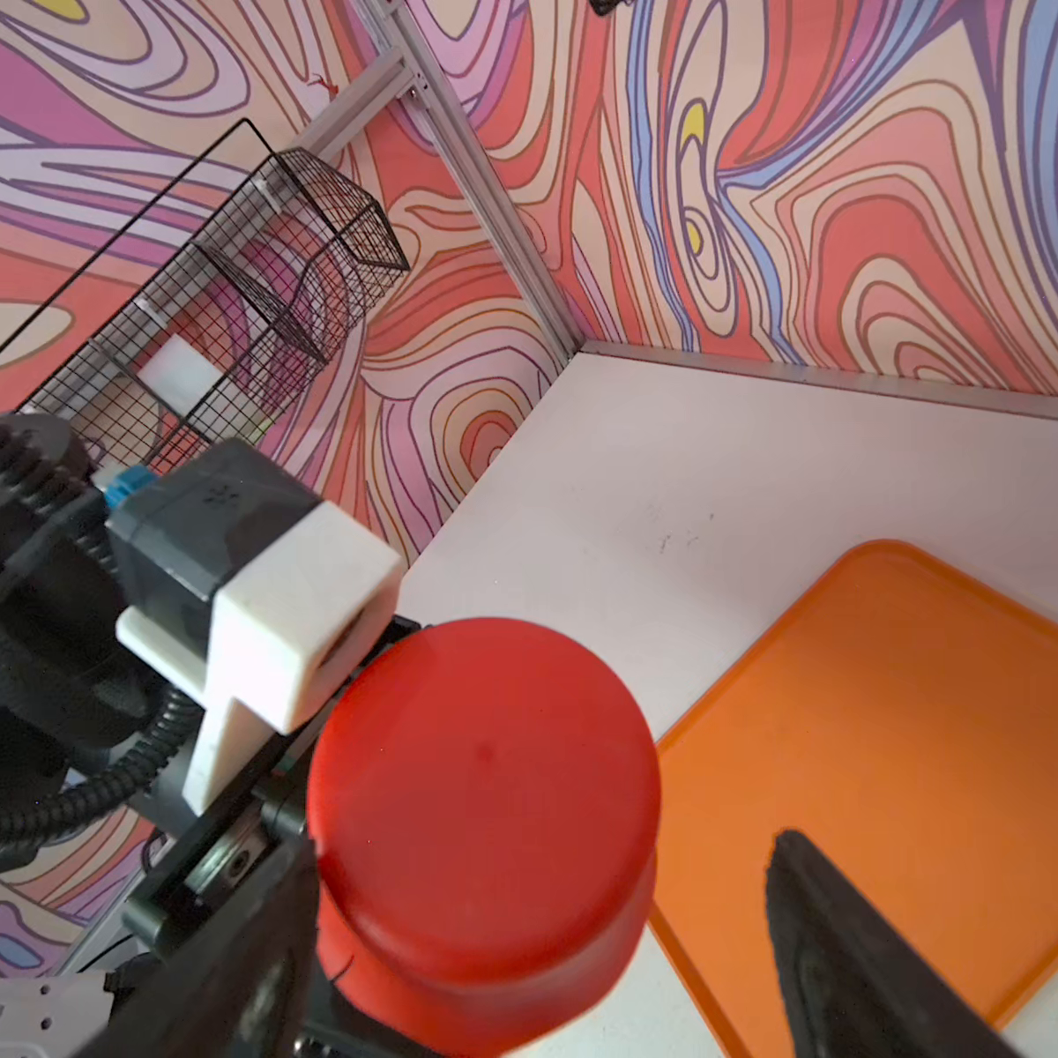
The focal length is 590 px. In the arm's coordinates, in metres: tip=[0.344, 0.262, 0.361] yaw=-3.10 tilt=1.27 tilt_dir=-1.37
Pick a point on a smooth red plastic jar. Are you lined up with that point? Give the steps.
Smooth red plastic jar: at (487, 777)
Where the gripper would land if lowered straight down: (553, 865)
Offset right in the image ≈ -0.008 m
Offset up in the image ≈ 0.011 m
Image right, in the arm's axes = (cos(yaw), sin(yaw)) = (cos(-3.10), sin(-3.10)) = (-0.999, -0.042)
Image up, in the arm's axes = (-sin(yaw), cos(yaw)) = (0.042, -0.999)
Move = offset right × image right + offset up × image up = -0.008 × (-0.999, -0.042) + 0.011 × (0.042, -0.999) = (0.008, -0.011) m
Target = tip + move = (0.344, 0.262) + (0.008, -0.011) = (0.352, 0.251) m
Distance to move = √(0.008² + (-0.011)²) = 0.014 m
Lined up (within 0.02 m)? 0.014 < 0.02, so yes
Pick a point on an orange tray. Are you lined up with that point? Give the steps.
Orange tray: at (980, 762)
Where the gripper would land if lowered straight down: (553, 865)
Offset right in the image ≈ 0.121 m
Offset up in the image ≈ 0.127 m
Image right, in the arm's axes = (cos(yaw), sin(yaw)) = (cos(-3.10), sin(-3.10)) = (-0.999, -0.042)
Image up, in the arm's axes = (-sin(yaw), cos(yaw)) = (0.042, -0.999)
Move = offset right × image right + offset up × image up = 0.121 × (-0.999, -0.042) + 0.127 × (0.042, -0.999) = (-0.116, -0.132) m
Target = tip + move = (0.344, 0.262) + (-0.116, -0.132) = (0.228, 0.130) m
Distance to move = √((-0.116)² + (-0.132)²) = 0.176 m
Lined up (within 0.02 m)? 0.176 ≥ 0.02, so no
